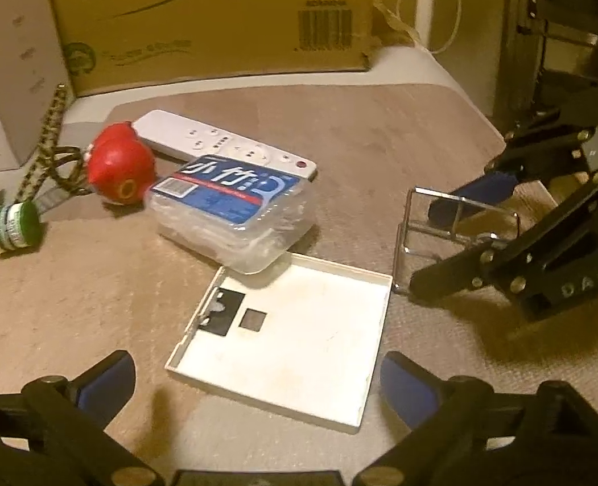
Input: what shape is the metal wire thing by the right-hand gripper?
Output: It's a roughly rectangular open frame.
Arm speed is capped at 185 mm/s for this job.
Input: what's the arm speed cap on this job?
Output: The arm speed cap is 185 mm/s.
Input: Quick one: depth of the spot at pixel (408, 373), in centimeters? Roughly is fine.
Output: From the viewpoint of this photo, the spot at pixel (408, 373) is 12 cm away.
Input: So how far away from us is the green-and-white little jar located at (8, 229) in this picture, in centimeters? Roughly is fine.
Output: Relative to the camera, the green-and-white little jar located at (8, 229) sits at a depth of 22 cm.
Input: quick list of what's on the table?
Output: There's a shallow white tray, a clear plastic box with a blue label, a white remote, a red rounded object, a patterned cord, a small green-and-white round item and a metal wire frame.
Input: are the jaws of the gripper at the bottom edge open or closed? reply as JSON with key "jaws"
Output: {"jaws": "open"}
